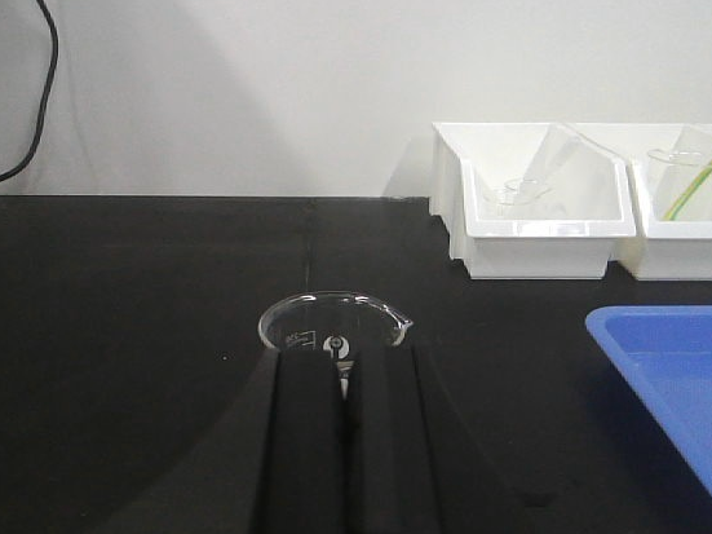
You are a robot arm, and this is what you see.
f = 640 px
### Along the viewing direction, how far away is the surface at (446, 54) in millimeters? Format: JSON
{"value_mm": 786}

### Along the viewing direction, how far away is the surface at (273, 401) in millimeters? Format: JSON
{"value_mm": 93}

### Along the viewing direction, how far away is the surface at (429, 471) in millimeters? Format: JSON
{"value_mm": 79}

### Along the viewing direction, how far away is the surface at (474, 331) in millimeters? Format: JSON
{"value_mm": 529}

